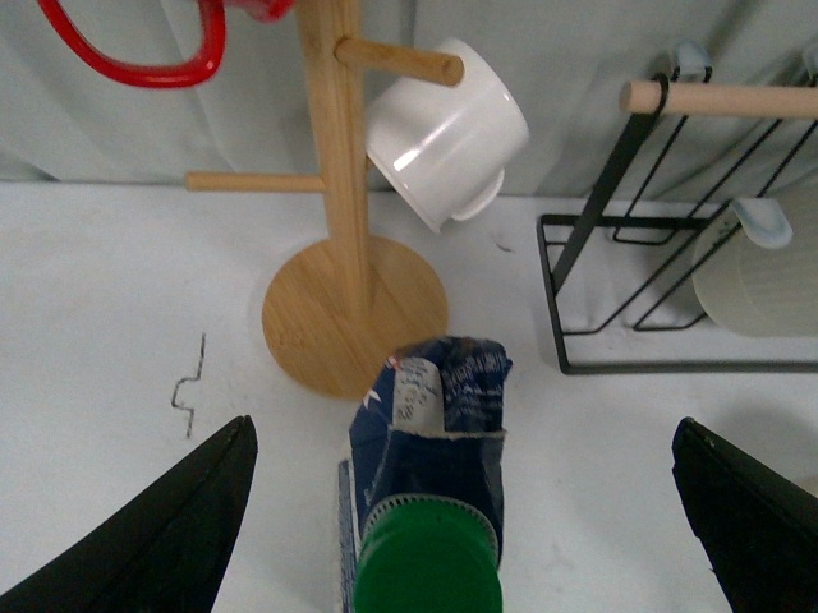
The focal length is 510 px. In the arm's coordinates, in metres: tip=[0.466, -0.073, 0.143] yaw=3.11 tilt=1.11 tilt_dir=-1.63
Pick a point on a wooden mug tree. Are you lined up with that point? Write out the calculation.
Wooden mug tree: at (347, 256)
Where the gripper would land if it went straight down: (446, 438)
Error right in the picture ≈ -0.034 m
Error up in the picture ≈ 0.137 m
Picture right, in the arm's axes = (cos(yaw), sin(yaw)) = (cos(3.11), sin(3.11)) = (-1.000, 0.032)
Picture up, in the arm's axes = (-sin(yaw), cos(yaw)) = (-0.032, -1.000)
Move = error right * picture right + error up * picture up = -0.034 * (-1.000, 0.032) + 0.137 * (-0.032, -1.000) = (0.030, -0.138) m
New position = tip + move = (0.466, -0.073) + (0.030, -0.138) = (0.496, -0.211) m
Distance to move = sqrt(0.030^2 + (-0.138)^2) = 0.141 m
Lined up (within 0.02 m)? 0.141 >= 0.02, so no
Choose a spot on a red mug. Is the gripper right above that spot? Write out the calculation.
Red mug: at (142, 52)
Where the gripper would land if it went straight down: (446, 438)
Error right in the picture ≈ -0.153 m
Error up in the picture ≈ 0.234 m
Picture right, in the arm's axes = (cos(yaw), sin(yaw)) = (cos(3.11), sin(3.11)) = (-1.000, 0.032)
Picture up, in the arm's axes = (-sin(yaw), cos(yaw)) = (-0.032, -1.000)
Move = error right * picture right + error up * picture up = -0.153 * (-1.000, 0.032) + 0.234 * (-0.032, -1.000) = (0.146, -0.239) m
New position = tip + move = (0.466, -0.073) + (0.146, -0.239) = (0.612, -0.312) m
Distance to move = sqrt(0.146^2 + (-0.239)^2) = 0.280 m
Lined up (within 0.02 m)? 0.280 >= 0.02, so no
